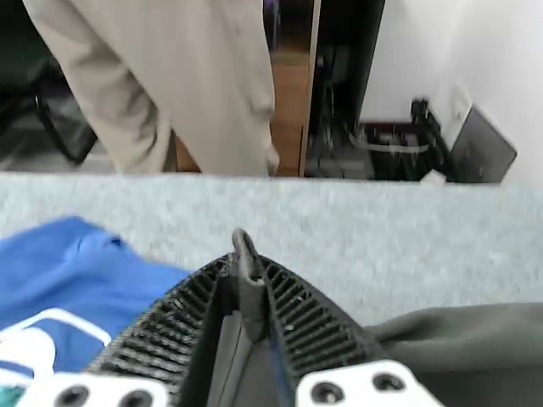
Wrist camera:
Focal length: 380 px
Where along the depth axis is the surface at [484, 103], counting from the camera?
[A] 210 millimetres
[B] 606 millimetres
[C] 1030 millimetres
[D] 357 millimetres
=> C
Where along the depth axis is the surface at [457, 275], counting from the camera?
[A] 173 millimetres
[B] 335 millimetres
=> B
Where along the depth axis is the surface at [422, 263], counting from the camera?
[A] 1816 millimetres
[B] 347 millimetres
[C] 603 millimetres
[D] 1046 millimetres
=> B
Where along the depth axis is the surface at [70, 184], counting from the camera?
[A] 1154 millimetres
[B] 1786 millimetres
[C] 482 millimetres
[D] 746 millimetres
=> C
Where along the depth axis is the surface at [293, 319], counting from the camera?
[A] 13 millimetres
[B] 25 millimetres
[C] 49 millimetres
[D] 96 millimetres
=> D
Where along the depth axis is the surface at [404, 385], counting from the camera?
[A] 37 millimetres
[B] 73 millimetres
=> B
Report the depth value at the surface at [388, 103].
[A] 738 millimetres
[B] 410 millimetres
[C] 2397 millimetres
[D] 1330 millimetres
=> D
